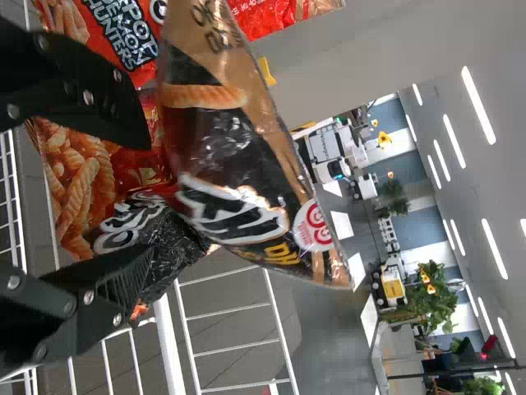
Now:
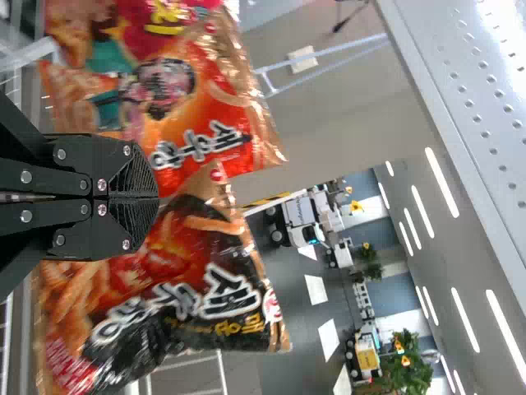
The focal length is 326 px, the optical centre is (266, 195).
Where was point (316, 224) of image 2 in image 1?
[341, 158]
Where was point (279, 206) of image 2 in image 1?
[303, 141]
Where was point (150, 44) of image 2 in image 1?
out of view
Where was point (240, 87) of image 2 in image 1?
out of view
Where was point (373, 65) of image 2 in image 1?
out of view
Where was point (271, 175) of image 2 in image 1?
[295, 103]
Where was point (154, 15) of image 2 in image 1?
out of view
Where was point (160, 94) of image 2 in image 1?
out of view
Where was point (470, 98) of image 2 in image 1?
out of view
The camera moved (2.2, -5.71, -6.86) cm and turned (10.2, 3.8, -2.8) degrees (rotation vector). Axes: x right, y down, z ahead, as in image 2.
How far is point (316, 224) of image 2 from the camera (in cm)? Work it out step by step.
Same point in image 1: (341, 158)
Lens distortion: small
Without the rotation = (341, 158) rotated by (-10.2, -3.8, 2.8) degrees = (319, 219)
Shift in y = 219 - 224 = -5 px, too small to triangulate
Depth by eye: about 387.4 cm
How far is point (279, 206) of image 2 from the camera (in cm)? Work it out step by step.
Same point in image 1: (303, 141)
Lens distortion: small
Without the rotation = (303, 141) rotated by (-10.2, -3.8, 2.8) degrees = (282, 201)
Shift in y = 201 - 206 = -5 px, too small to triangulate
Depth by eye: about 409.4 cm
